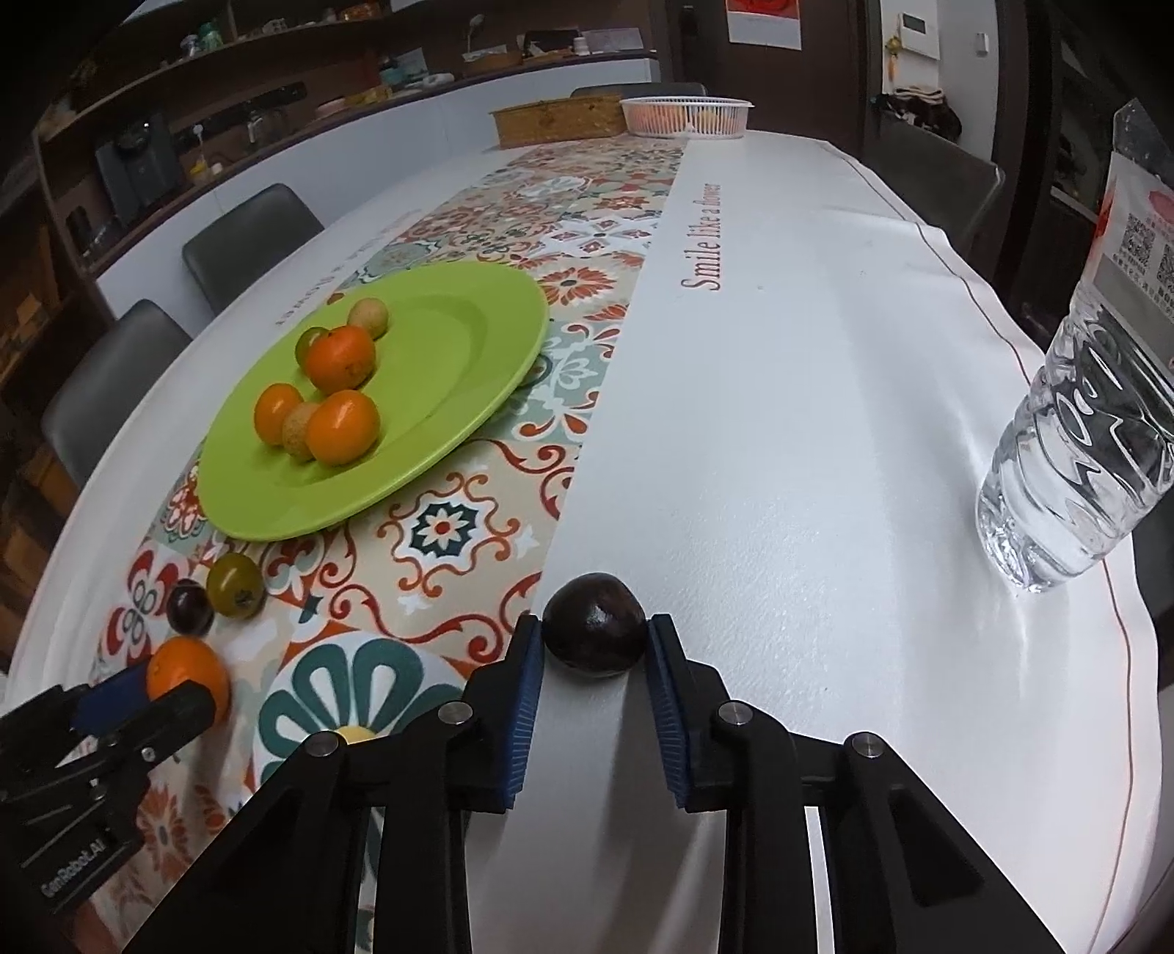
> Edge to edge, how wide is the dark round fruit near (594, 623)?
I'd estimate 2.7 centimetres.
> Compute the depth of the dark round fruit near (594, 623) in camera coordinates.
Roughly 11.0 centimetres from the viewpoint.
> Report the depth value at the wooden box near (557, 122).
I'd estimate 65.2 centimetres.
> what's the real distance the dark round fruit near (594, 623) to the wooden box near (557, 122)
95.6 centimetres or so.
